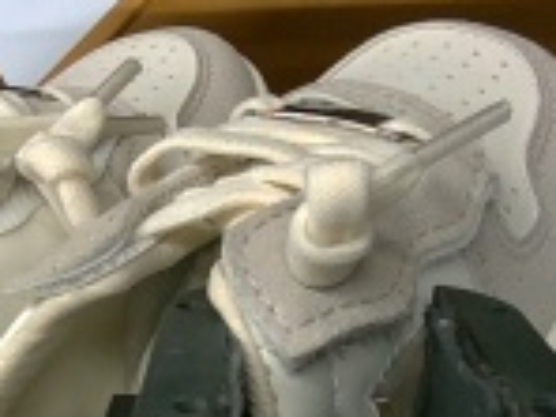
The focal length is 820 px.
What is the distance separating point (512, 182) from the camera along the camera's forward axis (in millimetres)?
135

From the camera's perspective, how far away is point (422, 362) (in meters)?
0.09

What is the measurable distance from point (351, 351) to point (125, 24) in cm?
39.3

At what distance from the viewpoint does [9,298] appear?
0.320ft

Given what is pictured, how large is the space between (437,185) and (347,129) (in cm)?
1.5

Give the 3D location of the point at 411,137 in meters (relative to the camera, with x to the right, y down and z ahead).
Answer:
(0.018, -0.010, 0.115)

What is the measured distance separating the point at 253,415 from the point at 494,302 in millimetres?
31

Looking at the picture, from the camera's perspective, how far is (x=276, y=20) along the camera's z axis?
16.11 inches

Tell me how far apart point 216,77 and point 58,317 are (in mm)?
87

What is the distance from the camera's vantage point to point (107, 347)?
109 mm

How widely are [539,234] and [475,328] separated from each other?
0.172ft

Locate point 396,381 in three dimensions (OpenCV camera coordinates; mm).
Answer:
(13, 20, 91)

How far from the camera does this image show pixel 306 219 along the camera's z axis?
87 millimetres

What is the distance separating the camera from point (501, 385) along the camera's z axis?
7.5cm

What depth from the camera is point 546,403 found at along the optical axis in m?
0.07

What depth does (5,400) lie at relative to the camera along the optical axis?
3.64 inches

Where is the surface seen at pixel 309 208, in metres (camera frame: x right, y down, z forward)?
(0.003, 0.000, 0.087)
